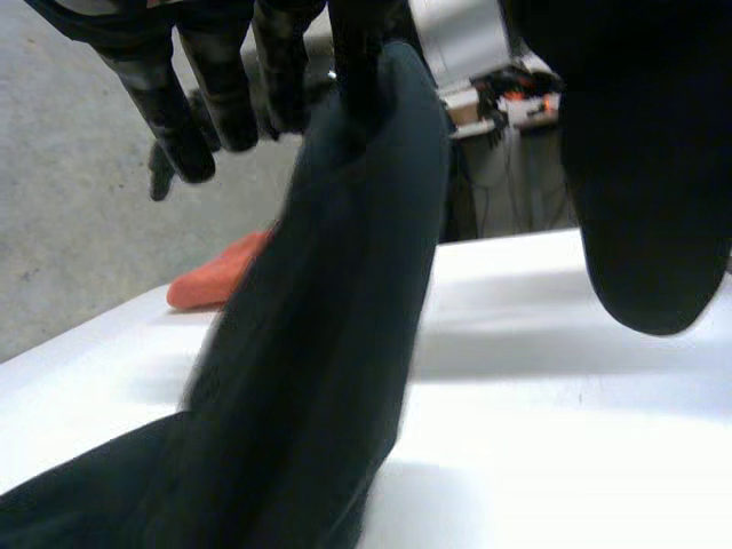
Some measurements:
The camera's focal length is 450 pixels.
Which object lies further away from the lens, point (485, 412) or point (17, 279)? Use a full sentence.
Depth comparison of point (485, 412) and point (17, 279): the farther is point (17, 279).

Point (692, 469) from point (504, 421), distance, in centimetres? Use a full sentence.
From point (692, 469) to point (504, 421) it is 9.4 centimeters.

How far into the scene is point (153, 370), counting from the camera, in centimetres? Use a full sentence.
Relative to the camera, point (153, 370) sits at a depth of 48.1 centimeters.

